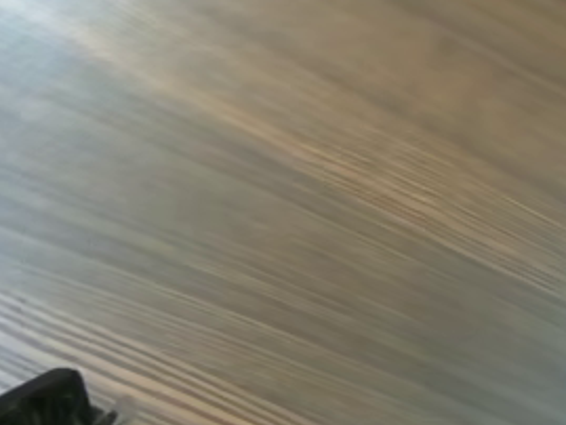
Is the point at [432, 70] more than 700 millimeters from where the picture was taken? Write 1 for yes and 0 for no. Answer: 0
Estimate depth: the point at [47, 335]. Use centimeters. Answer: 38.2 centimeters
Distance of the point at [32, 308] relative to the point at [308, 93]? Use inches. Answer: 6.9 inches
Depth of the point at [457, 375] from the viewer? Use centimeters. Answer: 38.5 centimeters
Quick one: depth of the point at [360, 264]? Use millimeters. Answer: 375 millimeters
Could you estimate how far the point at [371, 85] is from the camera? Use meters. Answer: 0.360 meters
